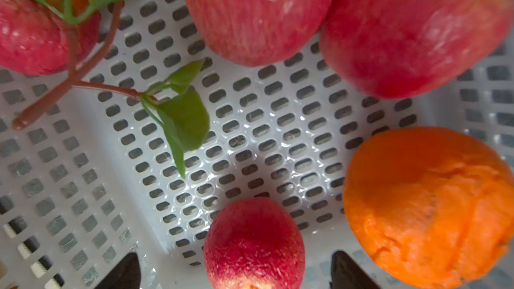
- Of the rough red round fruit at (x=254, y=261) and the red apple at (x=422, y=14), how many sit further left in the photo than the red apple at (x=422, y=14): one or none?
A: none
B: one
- B: one
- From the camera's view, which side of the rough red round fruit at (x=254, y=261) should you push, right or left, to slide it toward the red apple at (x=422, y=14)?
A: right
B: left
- B: left
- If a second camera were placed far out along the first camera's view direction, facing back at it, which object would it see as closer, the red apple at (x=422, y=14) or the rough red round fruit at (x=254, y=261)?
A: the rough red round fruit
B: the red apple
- A: the rough red round fruit
